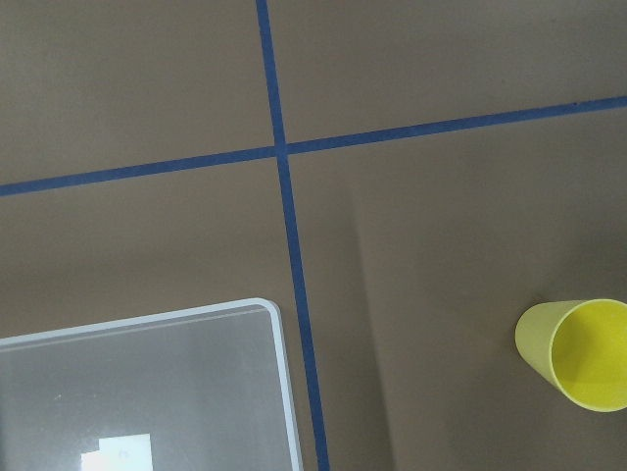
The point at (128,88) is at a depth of 412mm.
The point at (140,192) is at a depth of 406mm.
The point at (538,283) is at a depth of 396mm.
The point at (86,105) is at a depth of 412mm.
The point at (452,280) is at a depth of 397mm.
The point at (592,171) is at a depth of 400mm.
